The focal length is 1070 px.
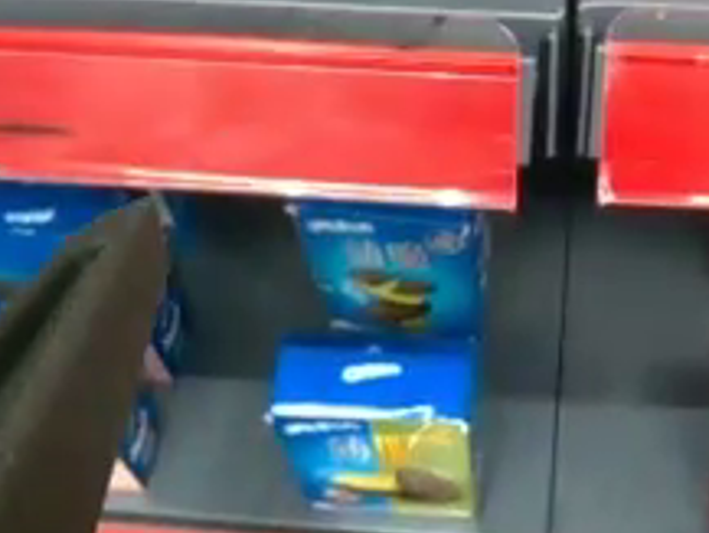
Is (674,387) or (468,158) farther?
(674,387)

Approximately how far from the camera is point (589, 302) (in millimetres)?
621

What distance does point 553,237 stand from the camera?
648mm

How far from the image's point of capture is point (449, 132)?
23.9 cm

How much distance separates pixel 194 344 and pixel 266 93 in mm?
413

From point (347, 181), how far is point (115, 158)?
0.187 ft

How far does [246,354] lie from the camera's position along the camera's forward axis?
634 mm

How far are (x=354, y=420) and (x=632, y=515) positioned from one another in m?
0.175

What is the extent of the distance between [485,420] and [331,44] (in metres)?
0.391

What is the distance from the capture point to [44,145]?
0.267m

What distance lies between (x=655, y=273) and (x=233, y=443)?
26.4 centimetres

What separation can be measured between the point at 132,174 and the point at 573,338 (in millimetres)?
394

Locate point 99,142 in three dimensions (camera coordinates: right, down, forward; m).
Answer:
(-0.059, -0.030, 0.264)

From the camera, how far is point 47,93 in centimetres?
25.6

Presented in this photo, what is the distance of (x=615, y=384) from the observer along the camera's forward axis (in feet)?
1.939

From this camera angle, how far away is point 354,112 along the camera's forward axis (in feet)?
0.795

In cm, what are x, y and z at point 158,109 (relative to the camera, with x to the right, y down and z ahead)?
(-4.4, -3.6, 25.4)

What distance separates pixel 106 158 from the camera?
266 millimetres

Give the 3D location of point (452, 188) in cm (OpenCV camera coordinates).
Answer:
(2.3, -1.8, 24.7)

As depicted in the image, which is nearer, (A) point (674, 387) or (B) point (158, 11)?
(B) point (158, 11)

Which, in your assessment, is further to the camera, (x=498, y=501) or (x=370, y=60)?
(x=498, y=501)
